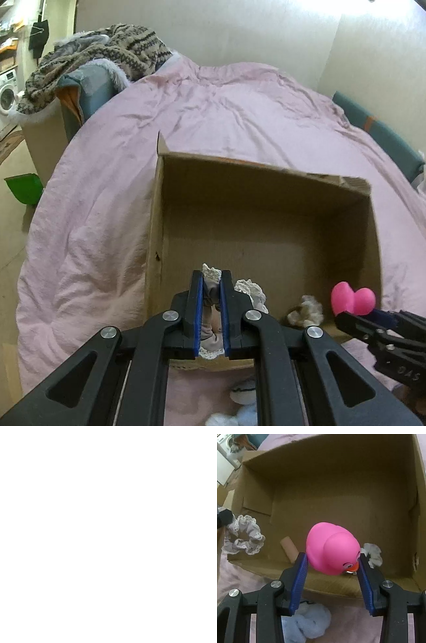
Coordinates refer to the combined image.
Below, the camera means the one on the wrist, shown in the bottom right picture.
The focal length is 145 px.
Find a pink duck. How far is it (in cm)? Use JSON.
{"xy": [333, 549], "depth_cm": 10.0}
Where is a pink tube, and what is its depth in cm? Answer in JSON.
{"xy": [289, 547], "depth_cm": 25.7}
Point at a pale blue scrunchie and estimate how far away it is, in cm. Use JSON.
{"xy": [305, 624], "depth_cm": 13.4}
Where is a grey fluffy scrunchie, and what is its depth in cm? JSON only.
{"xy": [372, 553], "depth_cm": 20.4}
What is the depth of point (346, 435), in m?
0.155
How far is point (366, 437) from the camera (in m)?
0.154
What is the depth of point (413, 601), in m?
0.062
